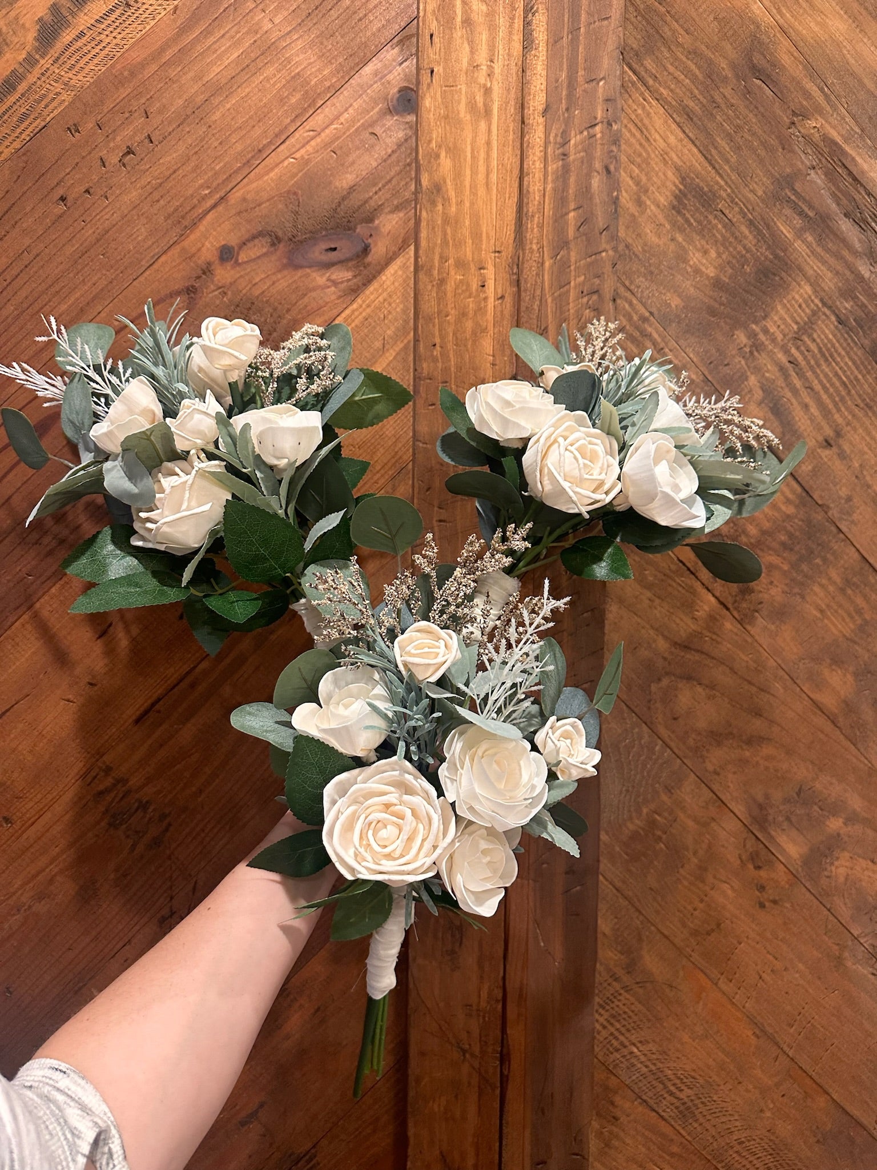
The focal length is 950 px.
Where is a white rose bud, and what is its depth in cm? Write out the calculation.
Position in the image: (386, 824)
Edges: (323, 796), (445, 847)
Size in pixels = sqrt((445 - 323)**2 + (847 - 796)**2) = 132 px
Physical size ~ 7.0 cm
Depth = focal length * physical size / size in pixels = 950 * 7.0 / 132 = 50.4 cm
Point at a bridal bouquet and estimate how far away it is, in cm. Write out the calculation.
Position in the image: (423, 745)
Edges: (358, 1092), (494, 535)
Size in pixels = sqrt((494 - 358)**2 + (1092 - 535)**2) = 573 px
Physical size ~ 32.4 cm
Depth = focal length * physical size / size in pixels = 950 * 32.4 / 573 = 53.7 cm
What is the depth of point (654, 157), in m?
0.77
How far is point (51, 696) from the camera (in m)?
0.74
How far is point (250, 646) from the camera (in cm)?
75.1
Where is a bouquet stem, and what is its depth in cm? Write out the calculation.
Position in the image: (372, 1041)
Edges: (358, 1097), (387, 992)
Size in pixels = sqrt((387 - 358)**2 + (1097 - 992)**2) = 109 px
Physical size ~ 7.4 cm
Depth = focal length * physical size / size in pixels = 950 * 7.4 / 109 = 64.5 cm
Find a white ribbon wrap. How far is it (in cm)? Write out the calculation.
Position in the image: (385, 953)
Edges: (373, 998), (399, 896)
Size in pixels = sqrt((399 - 373)**2 + (998 - 896)**2) = 105 px
Physical size ~ 6.6 cm
Depth = focal length * physical size / size in pixels = 950 * 6.6 / 105 = 59.7 cm
